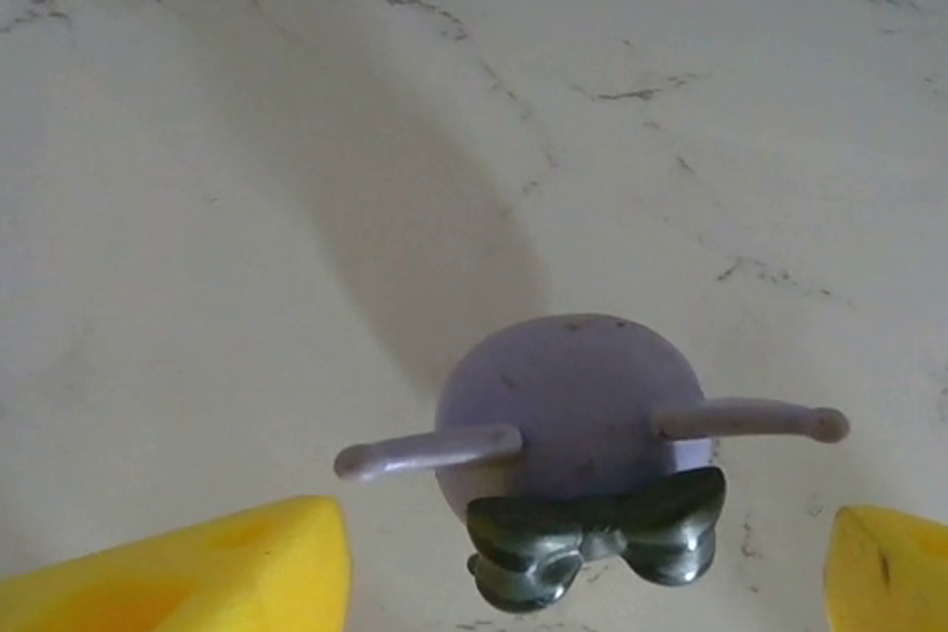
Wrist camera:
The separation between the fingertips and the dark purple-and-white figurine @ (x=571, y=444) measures 14mm.
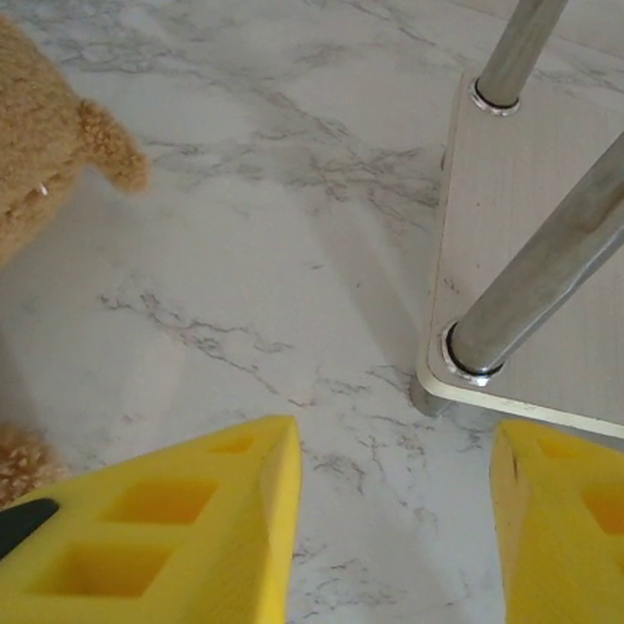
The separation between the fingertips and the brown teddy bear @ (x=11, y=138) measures 218mm.
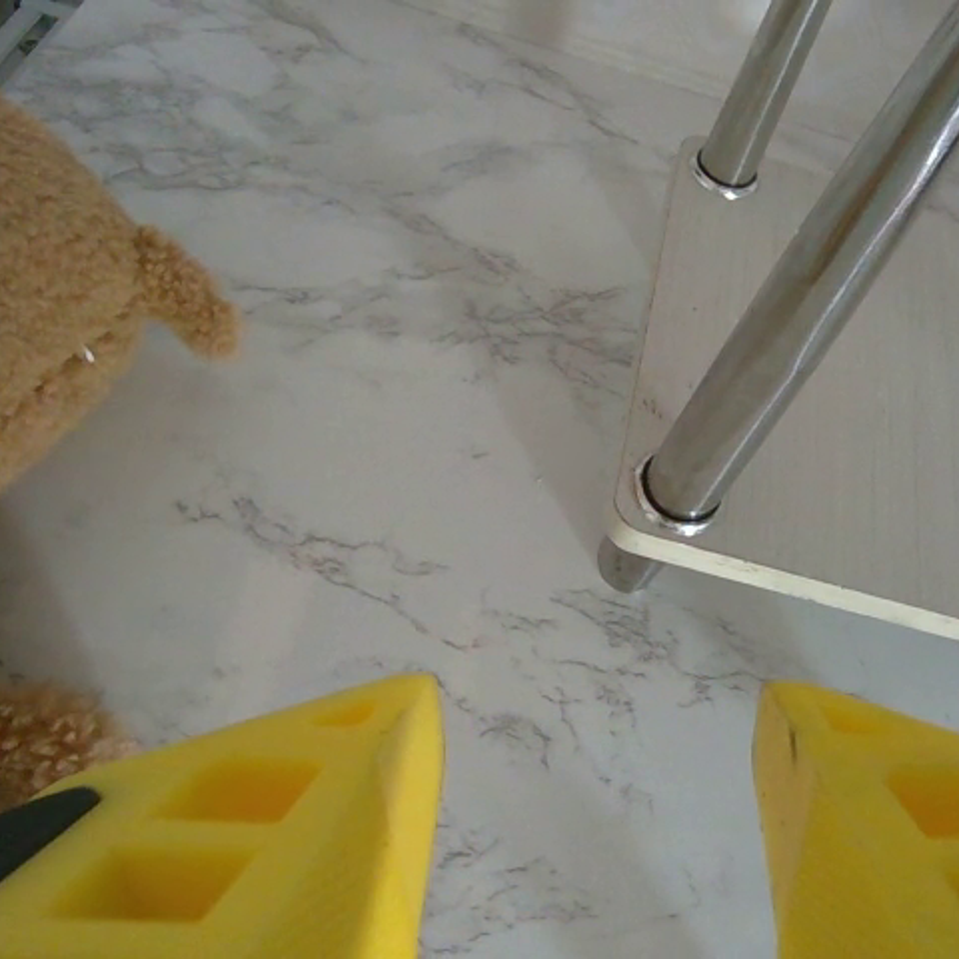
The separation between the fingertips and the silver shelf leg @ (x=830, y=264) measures 106mm.
